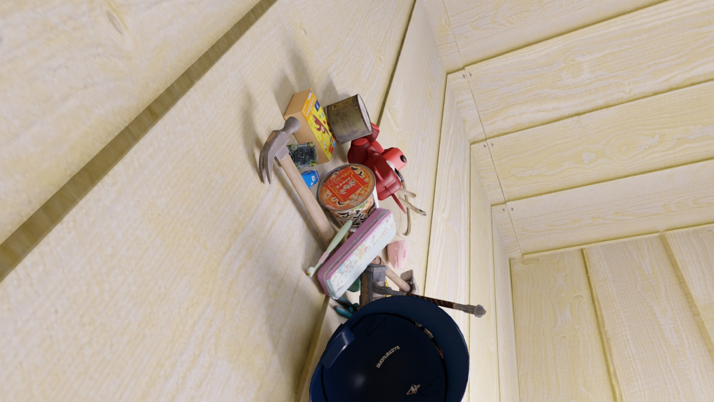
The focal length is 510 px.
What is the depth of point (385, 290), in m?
0.924
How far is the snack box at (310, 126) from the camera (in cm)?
104.9
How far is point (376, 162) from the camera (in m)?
1.110
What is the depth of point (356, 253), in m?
1.002
